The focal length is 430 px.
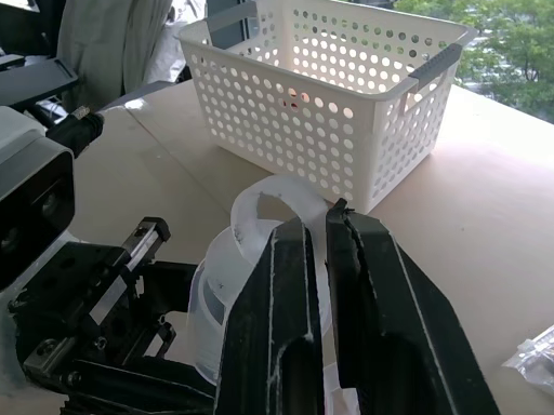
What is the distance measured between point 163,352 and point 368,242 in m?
0.146

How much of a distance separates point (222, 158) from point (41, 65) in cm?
71.3

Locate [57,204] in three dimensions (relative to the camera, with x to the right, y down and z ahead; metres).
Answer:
(-0.074, -0.001, 0.141)

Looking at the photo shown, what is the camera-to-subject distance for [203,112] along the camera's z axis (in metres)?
0.507

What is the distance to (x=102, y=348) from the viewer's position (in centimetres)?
15.2

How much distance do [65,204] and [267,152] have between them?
1.070 feet

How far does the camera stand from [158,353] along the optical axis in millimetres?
187

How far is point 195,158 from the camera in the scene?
20.44 inches

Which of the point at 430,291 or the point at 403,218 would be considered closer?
the point at 430,291

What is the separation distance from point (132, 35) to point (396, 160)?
29.81 inches

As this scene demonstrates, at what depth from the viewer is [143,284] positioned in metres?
0.179

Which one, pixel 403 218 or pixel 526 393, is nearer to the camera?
pixel 526 393

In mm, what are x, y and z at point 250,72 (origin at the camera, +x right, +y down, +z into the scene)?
(-25, -128, 401)

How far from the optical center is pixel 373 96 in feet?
1.053

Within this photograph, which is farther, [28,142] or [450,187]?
[450,187]

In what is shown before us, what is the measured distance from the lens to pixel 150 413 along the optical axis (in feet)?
0.412

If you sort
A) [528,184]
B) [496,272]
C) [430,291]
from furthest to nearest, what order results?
[528,184] → [496,272] → [430,291]

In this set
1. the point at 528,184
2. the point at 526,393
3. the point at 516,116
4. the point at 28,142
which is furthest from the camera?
the point at 516,116

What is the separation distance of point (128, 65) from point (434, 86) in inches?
30.27

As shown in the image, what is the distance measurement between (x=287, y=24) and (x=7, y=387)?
1.578ft

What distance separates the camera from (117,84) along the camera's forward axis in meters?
0.986

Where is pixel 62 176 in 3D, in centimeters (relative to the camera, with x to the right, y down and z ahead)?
(-7.2, -1.0, 14.0)

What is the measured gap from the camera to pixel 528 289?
1.105ft
